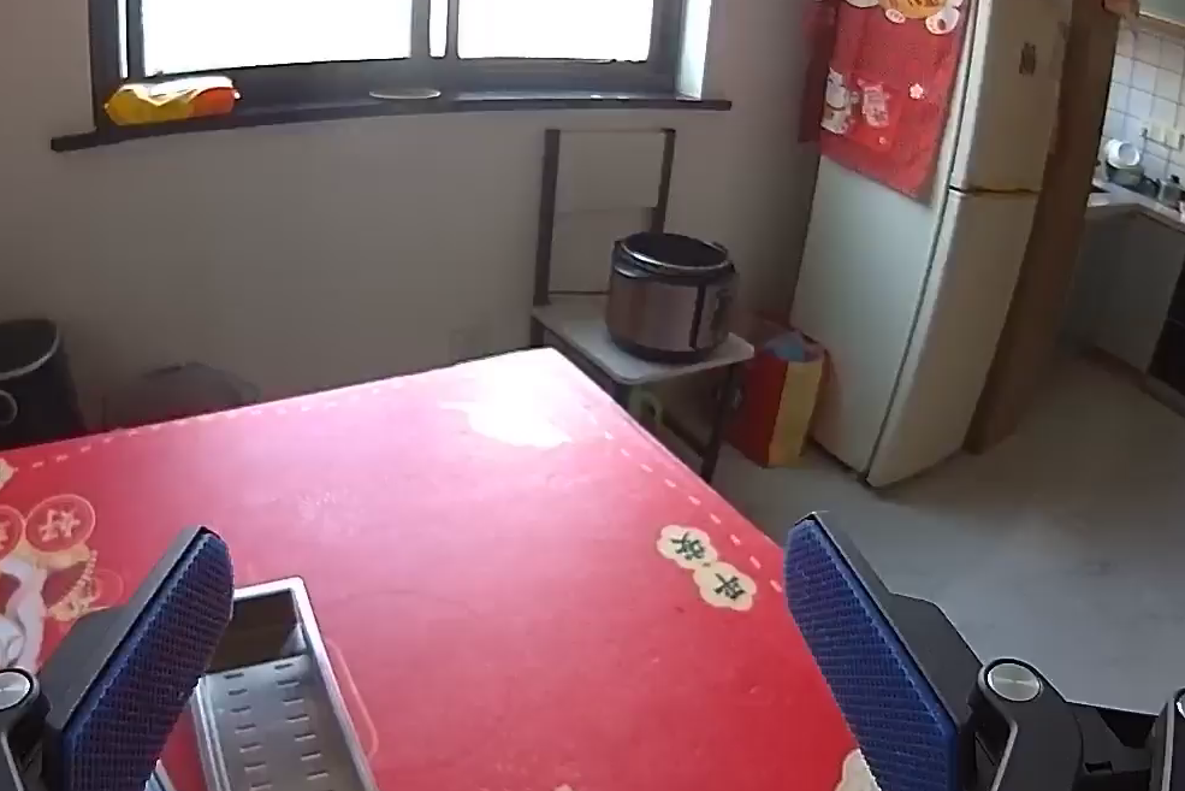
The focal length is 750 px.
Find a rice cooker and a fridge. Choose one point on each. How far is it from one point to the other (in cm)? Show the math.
Rice cooker: at (670, 284), depth ~ 144.8 cm
Fridge: at (905, 290), depth ~ 164.1 cm
Difference in the image plane ~ 66.1 cm
Depth difference = 164.1 - 144.8 = 19.3 cm
Straight-line distance = sqrt(difference in the image plane**2 + depth difference**2) = sqrt(66.1**2 + 19.3**2) = 68.9 cm
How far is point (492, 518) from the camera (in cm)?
64.6
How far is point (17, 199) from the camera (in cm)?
115.6
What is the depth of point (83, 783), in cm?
6.4
